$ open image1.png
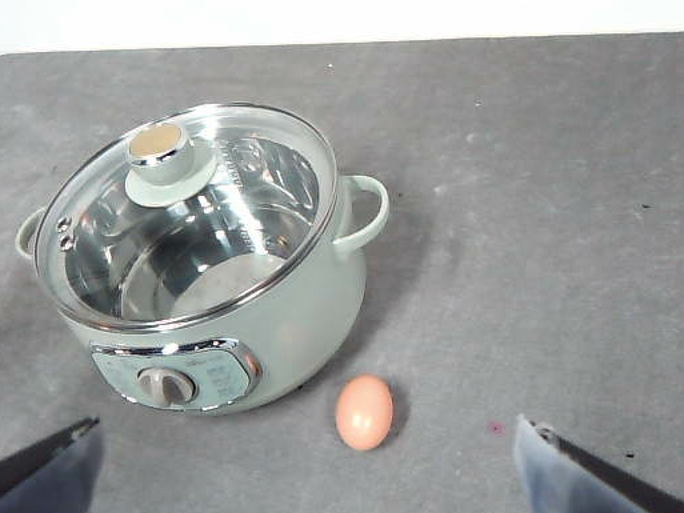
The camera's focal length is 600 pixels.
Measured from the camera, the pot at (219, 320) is 39.1 cm away.
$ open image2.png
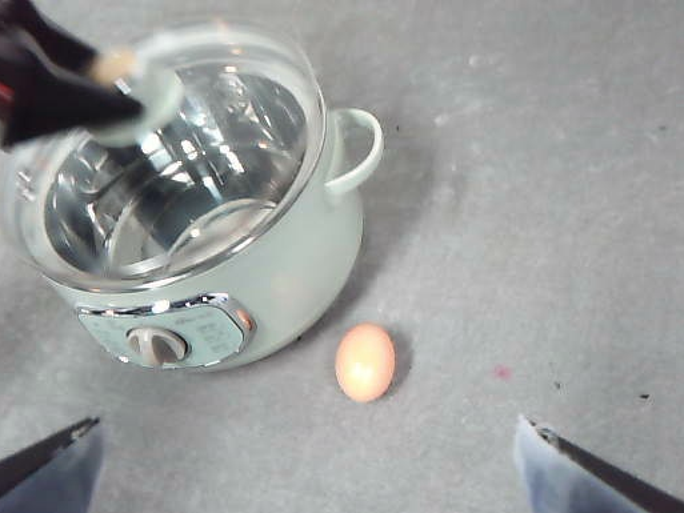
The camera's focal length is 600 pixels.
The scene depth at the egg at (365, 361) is 41.5 cm.
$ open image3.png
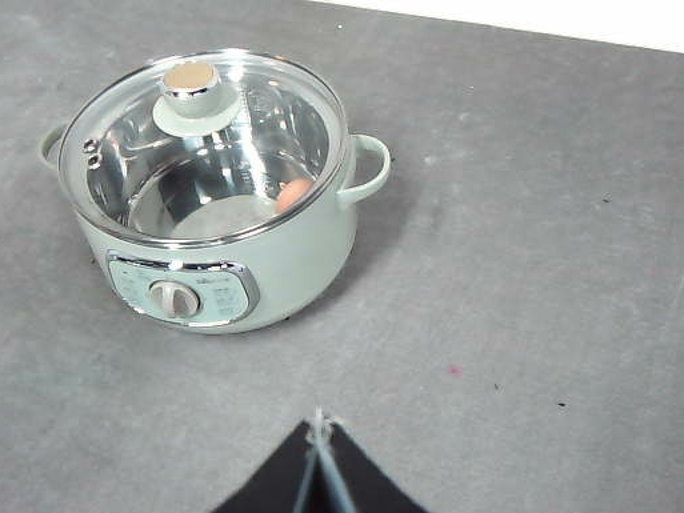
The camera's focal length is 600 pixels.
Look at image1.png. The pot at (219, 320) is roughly 22.3 cm across.
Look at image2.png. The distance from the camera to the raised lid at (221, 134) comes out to 49.8 cm.
